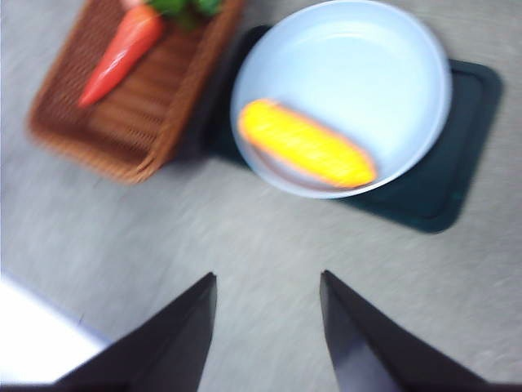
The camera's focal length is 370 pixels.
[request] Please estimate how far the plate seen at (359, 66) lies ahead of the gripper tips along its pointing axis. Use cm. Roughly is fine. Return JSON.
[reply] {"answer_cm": 29}
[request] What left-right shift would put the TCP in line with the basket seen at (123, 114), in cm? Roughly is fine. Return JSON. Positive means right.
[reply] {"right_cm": -17}
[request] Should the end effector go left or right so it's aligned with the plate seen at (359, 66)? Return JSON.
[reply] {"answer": "right"}
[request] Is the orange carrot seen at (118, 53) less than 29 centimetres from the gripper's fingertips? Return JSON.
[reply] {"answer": false}
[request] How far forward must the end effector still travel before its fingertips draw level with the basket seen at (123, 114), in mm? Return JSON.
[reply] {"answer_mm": 344}
